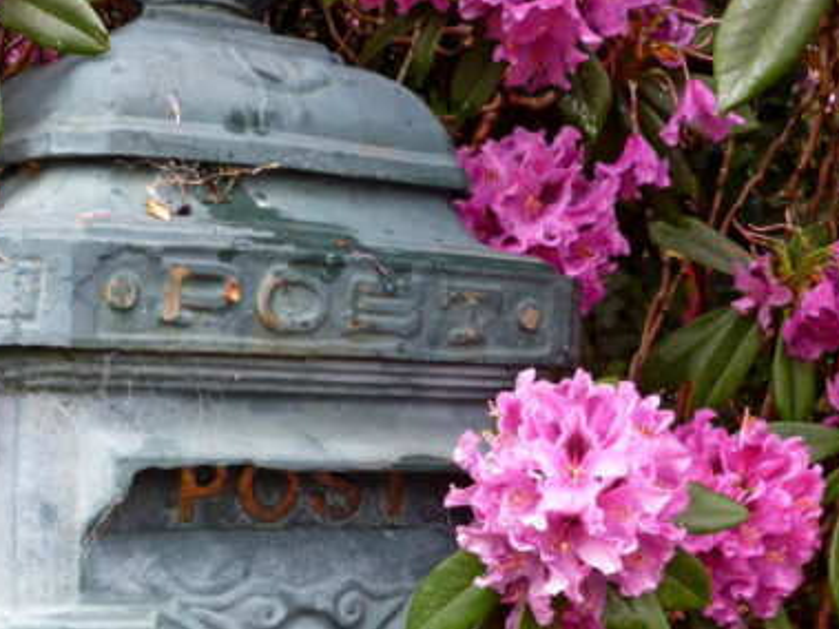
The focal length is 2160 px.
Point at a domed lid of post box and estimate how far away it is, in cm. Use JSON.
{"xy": [220, 80], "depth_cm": 115.1}
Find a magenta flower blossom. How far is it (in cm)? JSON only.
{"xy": [574, 495], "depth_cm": 106.5}
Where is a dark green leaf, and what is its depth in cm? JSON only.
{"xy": [771, 16], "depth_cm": 98.8}
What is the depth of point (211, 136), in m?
1.131
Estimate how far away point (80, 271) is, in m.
1.062
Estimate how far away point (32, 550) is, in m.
1.114
